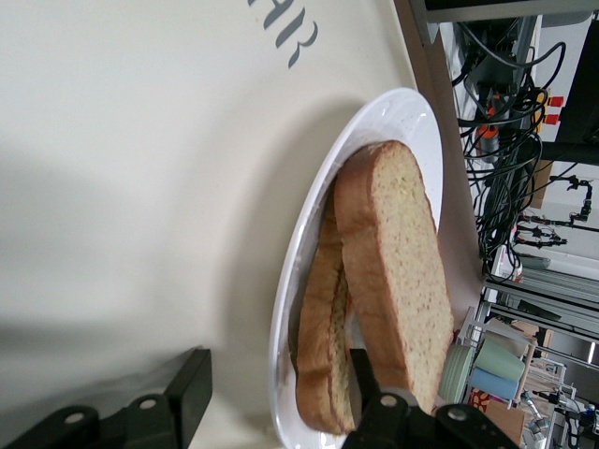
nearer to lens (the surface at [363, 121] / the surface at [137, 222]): the surface at [137, 222]
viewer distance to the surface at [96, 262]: 111 millimetres
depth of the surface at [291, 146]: 178 millimetres
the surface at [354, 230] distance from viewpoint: 167 millimetres
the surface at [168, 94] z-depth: 118 millimetres
